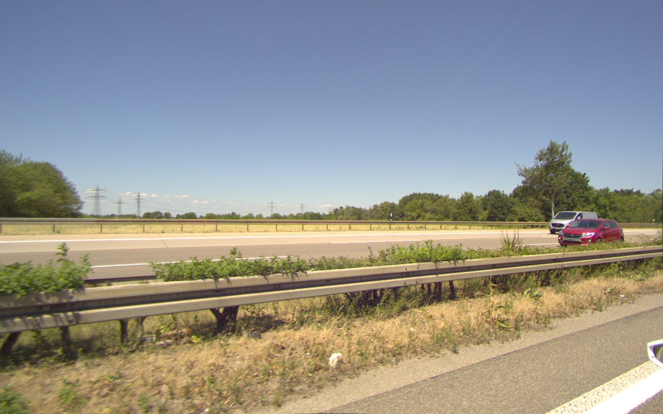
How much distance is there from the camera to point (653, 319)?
482cm

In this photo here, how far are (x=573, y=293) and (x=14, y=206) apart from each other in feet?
229

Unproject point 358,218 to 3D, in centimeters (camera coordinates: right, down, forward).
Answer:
(195, 72, 2658)

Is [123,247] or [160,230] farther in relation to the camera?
[160,230]

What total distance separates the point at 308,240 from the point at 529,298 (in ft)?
37.4

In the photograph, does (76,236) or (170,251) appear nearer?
(170,251)

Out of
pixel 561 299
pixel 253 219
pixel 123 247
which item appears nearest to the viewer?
pixel 561 299

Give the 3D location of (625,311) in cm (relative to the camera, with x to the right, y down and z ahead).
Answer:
(451, 151, 527)

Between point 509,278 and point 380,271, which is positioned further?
point 509,278

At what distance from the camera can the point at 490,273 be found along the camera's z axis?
6327mm

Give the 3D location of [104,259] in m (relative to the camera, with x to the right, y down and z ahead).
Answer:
(-6.28, 1.32, 9.31)

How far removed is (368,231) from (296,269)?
18.6 meters

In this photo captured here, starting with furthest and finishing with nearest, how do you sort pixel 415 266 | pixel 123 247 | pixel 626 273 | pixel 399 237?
pixel 399 237
pixel 123 247
pixel 626 273
pixel 415 266

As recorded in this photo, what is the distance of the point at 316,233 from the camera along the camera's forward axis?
2000 centimetres

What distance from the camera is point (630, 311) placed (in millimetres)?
5209

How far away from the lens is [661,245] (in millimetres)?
10056

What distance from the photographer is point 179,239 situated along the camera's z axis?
14.8m

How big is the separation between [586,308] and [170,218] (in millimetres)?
19825

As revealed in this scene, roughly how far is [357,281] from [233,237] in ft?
42.3

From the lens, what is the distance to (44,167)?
75.2m

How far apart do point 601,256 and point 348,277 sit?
697cm

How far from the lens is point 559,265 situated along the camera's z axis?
729 centimetres

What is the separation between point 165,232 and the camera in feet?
58.7
